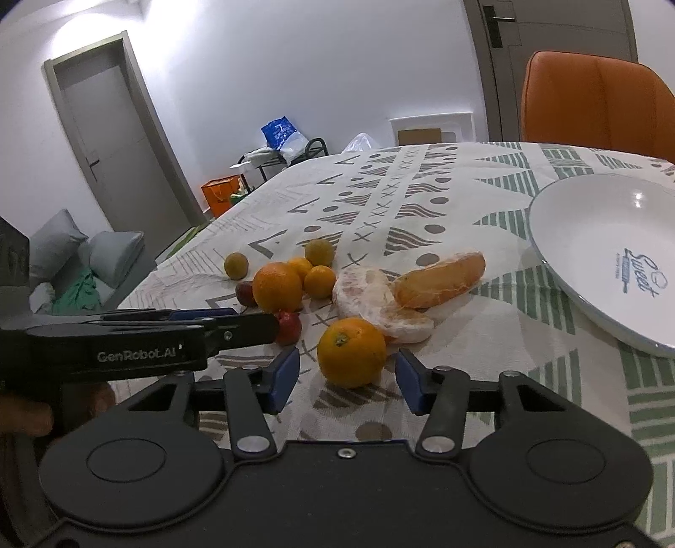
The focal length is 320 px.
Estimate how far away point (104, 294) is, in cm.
129.9
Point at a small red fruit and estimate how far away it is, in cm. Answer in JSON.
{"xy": [289, 320], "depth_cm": 21.5}
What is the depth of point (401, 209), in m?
0.308
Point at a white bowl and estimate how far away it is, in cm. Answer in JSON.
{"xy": [603, 232], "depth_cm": 19.9}
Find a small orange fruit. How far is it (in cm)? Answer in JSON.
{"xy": [319, 282], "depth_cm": 24.0}
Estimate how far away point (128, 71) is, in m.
1.693
